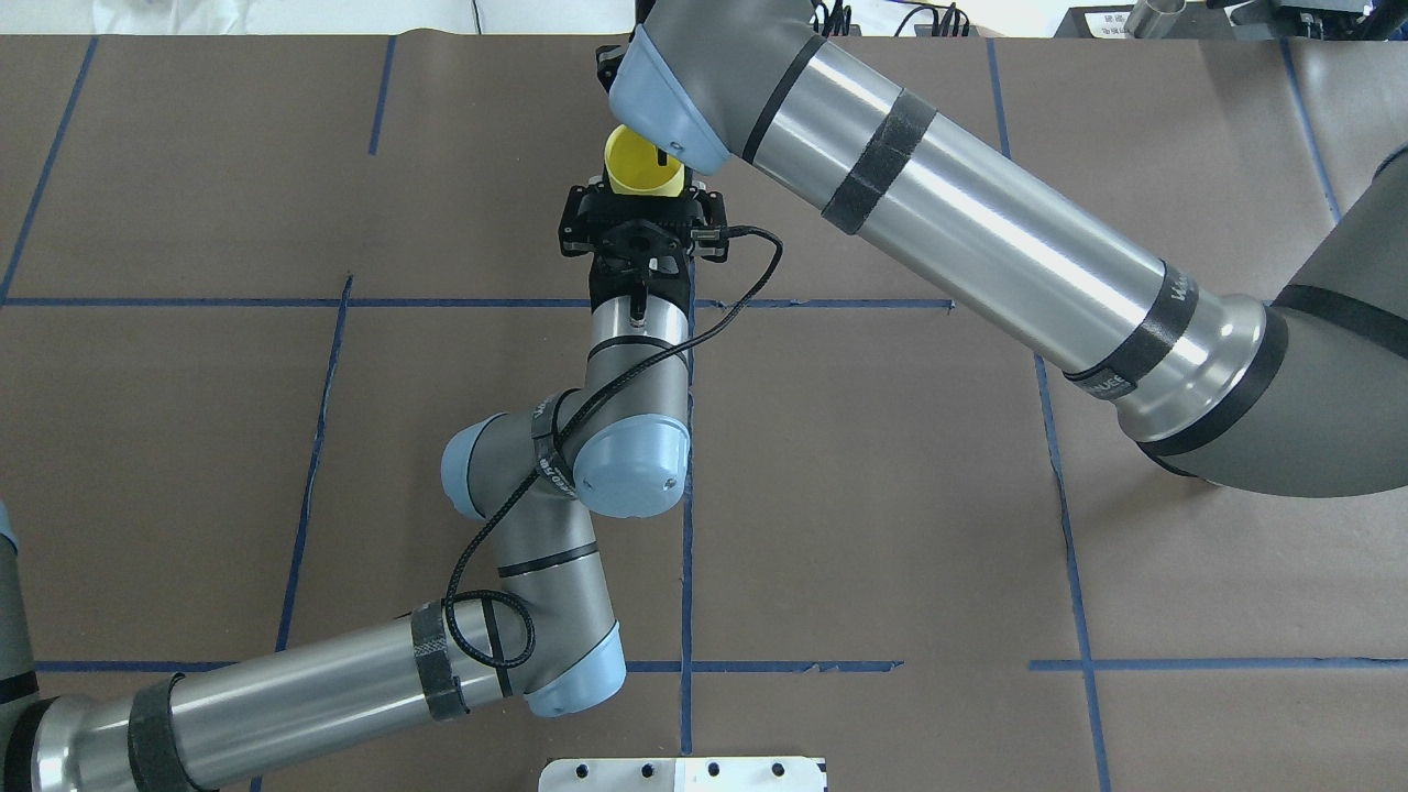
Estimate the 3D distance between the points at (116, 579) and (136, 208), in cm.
45.2
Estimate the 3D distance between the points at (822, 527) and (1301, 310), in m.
0.49
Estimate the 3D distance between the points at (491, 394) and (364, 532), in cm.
19.3
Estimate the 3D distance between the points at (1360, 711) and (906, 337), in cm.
57.1
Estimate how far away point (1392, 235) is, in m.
0.38
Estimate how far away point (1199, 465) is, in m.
0.41
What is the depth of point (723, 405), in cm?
85.4
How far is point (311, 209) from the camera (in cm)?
93.5
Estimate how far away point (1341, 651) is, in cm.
76.8
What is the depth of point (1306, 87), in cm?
102.5
